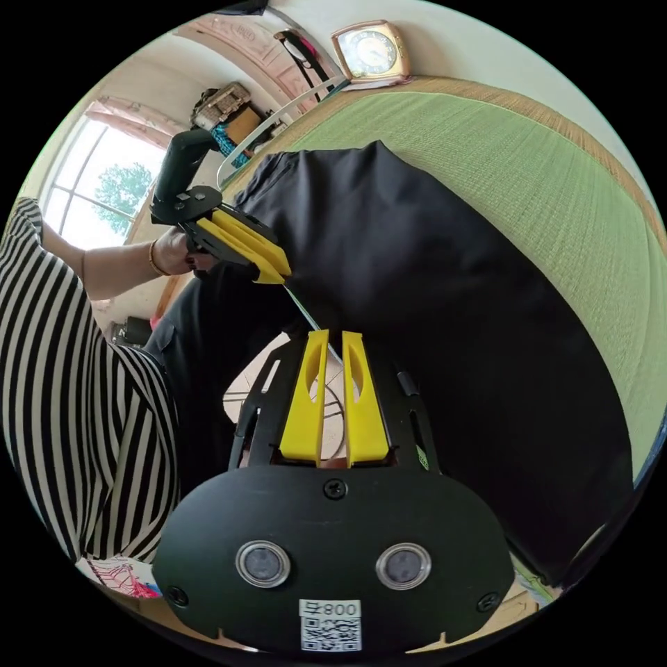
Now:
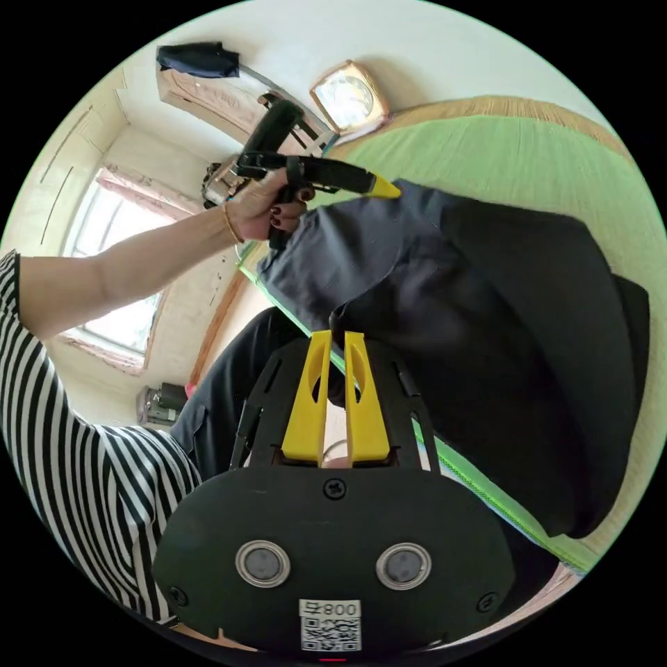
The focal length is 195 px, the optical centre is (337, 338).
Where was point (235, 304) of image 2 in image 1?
hidden
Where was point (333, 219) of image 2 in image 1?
[310, 165]
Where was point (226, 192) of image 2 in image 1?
[216, 119]
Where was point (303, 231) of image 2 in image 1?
[281, 172]
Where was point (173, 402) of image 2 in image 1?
[138, 337]
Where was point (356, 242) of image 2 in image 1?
[325, 193]
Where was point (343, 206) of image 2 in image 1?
[322, 154]
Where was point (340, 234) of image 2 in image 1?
[312, 183]
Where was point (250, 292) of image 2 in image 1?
hidden
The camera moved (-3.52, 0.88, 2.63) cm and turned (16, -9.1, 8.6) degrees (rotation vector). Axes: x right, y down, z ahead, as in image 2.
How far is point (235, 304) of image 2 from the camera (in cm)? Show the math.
Match in image 1: hidden, so can't triangulate
Depth ≈ 261.5 cm
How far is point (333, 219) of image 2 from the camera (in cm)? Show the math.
Match in image 1: (310, 165)
Lens distortion: too large to triangulate
Depth ≈ 38.4 cm
